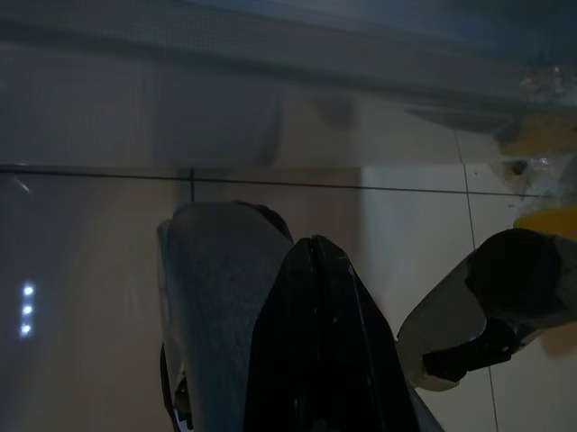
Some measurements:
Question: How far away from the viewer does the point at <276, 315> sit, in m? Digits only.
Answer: 0.076

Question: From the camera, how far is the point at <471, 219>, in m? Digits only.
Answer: 0.846

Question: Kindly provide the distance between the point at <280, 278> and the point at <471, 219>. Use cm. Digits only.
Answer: 87.5

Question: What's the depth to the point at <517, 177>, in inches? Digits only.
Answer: 33.7

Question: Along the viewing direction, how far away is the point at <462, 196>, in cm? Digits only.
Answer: 85.9

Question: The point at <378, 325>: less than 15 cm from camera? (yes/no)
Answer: yes

